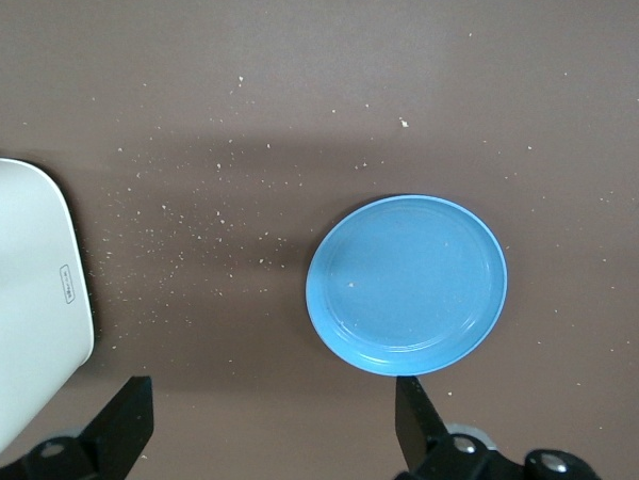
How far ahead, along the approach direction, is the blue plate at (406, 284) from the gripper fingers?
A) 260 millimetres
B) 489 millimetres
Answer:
A
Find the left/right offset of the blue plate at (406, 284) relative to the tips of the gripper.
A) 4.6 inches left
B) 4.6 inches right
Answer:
B
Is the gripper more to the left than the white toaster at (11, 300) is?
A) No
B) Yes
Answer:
A
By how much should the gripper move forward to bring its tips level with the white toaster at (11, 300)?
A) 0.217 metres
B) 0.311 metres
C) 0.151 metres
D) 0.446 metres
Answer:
C
